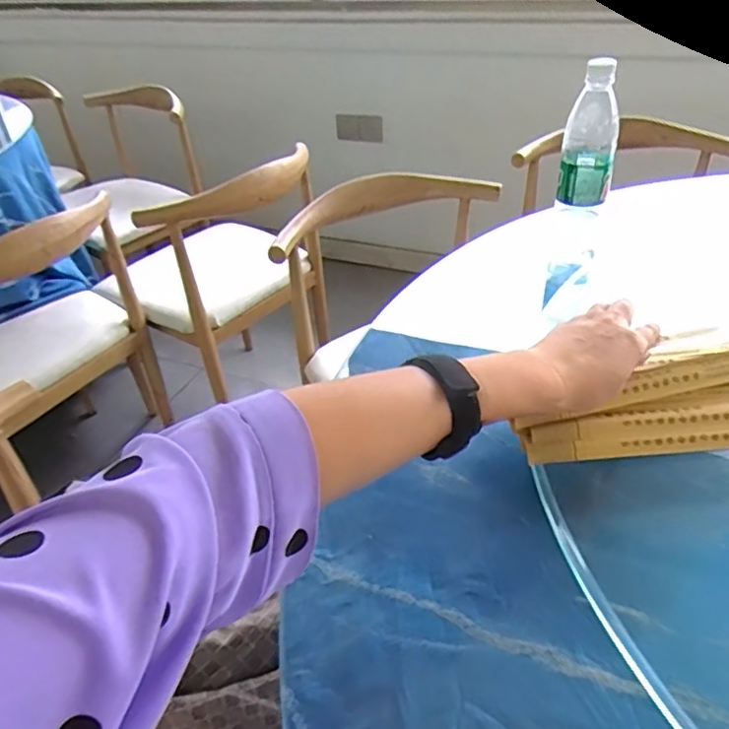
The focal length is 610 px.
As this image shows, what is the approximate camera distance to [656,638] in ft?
1.273

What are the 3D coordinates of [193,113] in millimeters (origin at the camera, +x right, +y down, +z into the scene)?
(-536, -787, 1899)

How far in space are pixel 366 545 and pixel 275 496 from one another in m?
0.193

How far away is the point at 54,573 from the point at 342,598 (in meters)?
0.253

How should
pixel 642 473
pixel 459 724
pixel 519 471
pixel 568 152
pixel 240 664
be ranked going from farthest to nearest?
pixel 568 152, pixel 240 664, pixel 519 471, pixel 642 473, pixel 459 724

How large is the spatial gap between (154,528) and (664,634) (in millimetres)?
335

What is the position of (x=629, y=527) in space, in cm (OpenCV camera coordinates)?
(19.4, 11.9, 44.2)

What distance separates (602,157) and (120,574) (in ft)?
2.449

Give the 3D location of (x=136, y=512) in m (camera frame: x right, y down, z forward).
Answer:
(-0.089, 0.058, 0.237)

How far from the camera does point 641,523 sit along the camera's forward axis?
44.4cm

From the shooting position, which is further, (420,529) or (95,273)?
(95,273)

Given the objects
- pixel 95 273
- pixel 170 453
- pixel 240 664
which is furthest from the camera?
pixel 95 273

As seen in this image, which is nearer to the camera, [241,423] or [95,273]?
[241,423]

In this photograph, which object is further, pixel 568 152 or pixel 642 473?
pixel 568 152

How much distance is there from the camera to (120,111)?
202.9 centimetres

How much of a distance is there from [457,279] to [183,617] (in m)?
0.660

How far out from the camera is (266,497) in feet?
0.945

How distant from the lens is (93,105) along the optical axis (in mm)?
2050

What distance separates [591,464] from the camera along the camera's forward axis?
1.541ft

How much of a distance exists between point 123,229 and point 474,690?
1.516 m

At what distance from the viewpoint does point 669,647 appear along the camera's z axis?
1.260 feet

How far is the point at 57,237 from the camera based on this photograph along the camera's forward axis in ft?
3.400

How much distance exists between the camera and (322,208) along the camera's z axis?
1127 millimetres
